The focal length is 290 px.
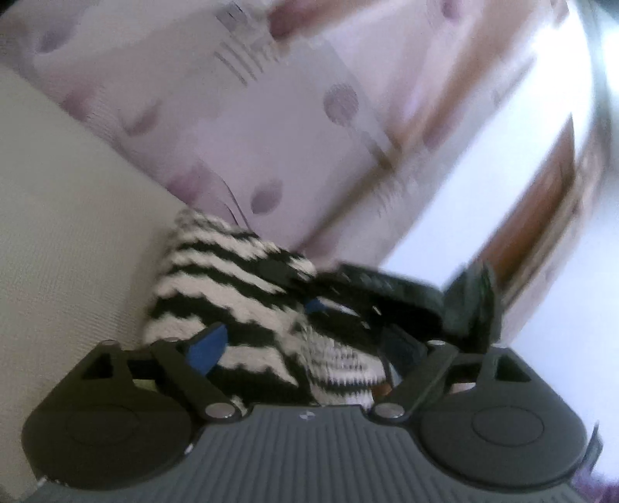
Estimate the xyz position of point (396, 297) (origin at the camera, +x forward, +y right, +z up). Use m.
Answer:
(0.183, 0.062, -0.028)

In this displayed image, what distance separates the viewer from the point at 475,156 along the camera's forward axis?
705mm

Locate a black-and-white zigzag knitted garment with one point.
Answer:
(232, 279)

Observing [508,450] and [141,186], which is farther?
[141,186]

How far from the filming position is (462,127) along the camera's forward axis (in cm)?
59.4

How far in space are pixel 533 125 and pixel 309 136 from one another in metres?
0.947

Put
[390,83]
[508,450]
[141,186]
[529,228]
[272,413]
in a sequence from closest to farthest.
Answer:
[508,450] < [272,413] < [141,186] < [390,83] < [529,228]

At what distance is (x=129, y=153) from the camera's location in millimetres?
378

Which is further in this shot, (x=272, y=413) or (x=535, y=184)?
(x=535, y=184)

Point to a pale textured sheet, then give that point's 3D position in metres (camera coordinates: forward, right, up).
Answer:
[58,232], at (0.151, -0.179, 0.017)

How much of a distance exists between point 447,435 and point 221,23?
51.8 centimetres

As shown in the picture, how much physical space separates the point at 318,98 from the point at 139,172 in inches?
13.08

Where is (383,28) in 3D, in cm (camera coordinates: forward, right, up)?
(41.6, 15.8, 44.8)

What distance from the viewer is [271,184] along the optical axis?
52.3 cm

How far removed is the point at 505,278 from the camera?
121.1cm

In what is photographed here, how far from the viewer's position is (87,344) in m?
0.119

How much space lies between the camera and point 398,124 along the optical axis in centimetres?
55.1

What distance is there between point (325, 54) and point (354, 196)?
0.297 metres

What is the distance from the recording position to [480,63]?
1.615ft
